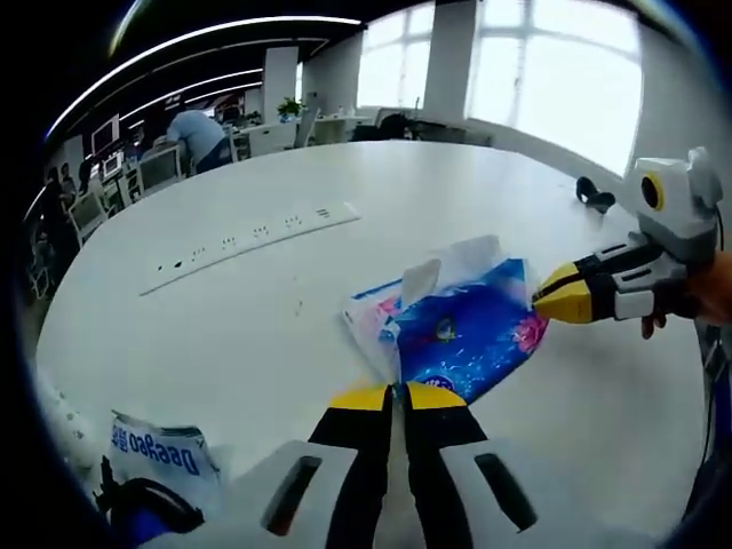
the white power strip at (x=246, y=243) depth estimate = 9.3 inches.
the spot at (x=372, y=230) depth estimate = 10.7 inches.
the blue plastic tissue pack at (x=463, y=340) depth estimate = 6.0 inches.
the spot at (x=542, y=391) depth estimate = 5.2 inches.
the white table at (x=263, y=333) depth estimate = 6.0 inches.
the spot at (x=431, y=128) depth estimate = 81.0 inches.
